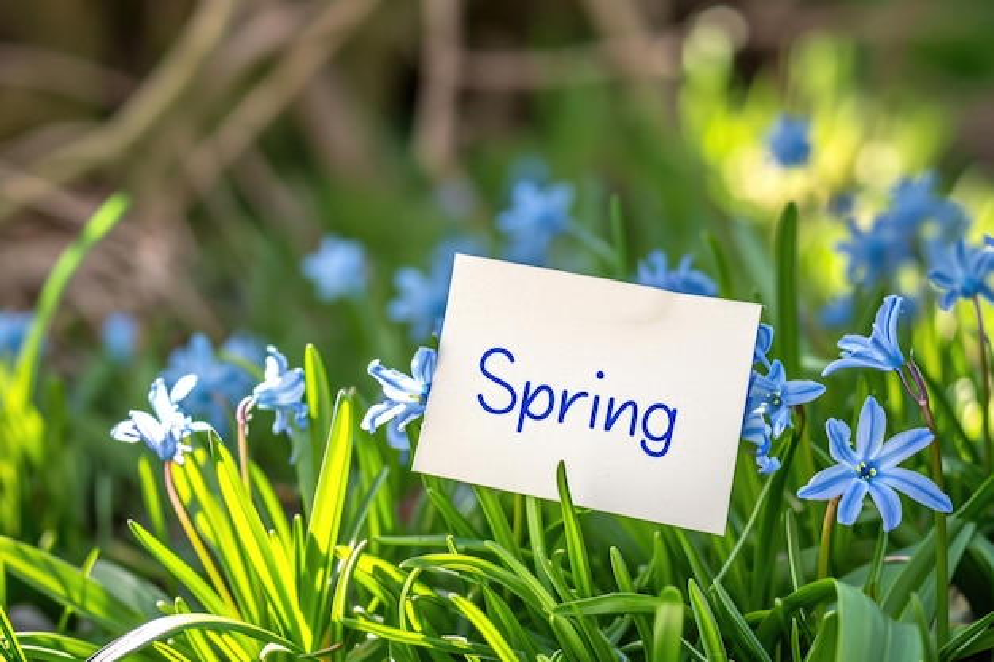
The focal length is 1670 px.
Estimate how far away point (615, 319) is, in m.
0.470
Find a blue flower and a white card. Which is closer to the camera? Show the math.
Blue flower: pixel (874, 469), depth ≈ 42.5 cm
White card: pixel (591, 392), depth ≈ 46.8 cm
Compare the depths: 42.5 < 46.8
Answer: blue flower
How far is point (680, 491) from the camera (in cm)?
45.7
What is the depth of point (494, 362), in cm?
47.3
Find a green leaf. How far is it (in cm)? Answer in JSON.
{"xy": [327, 511], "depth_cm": 46.9}
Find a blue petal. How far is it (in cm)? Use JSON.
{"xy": [916, 488], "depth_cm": 42.2}
